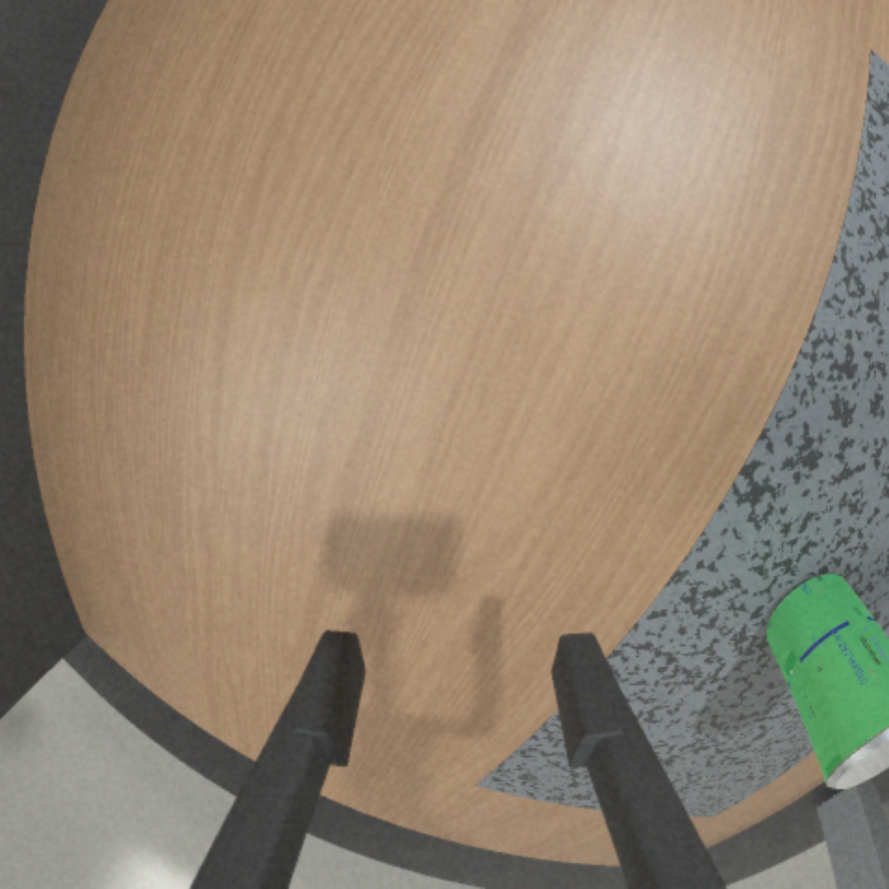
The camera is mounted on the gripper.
[INFO] lens-to-can at (843, 680) distance: 12.1 centimeters
[INFO] finger alignment to the can at (843, 680): right by 18.5 centimeters / down by 5.9 centimeters
[INFO] pixel (104, 434) observed depth: 25.8 centimeters
[INFO] left or right from the gripper to pixel (826, 295): right
[INFO] offset to pixel (473, 362), gripper frame: right by 0.6 centimeters / up by 5.7 centimeters / forward by 11.3 centimeters
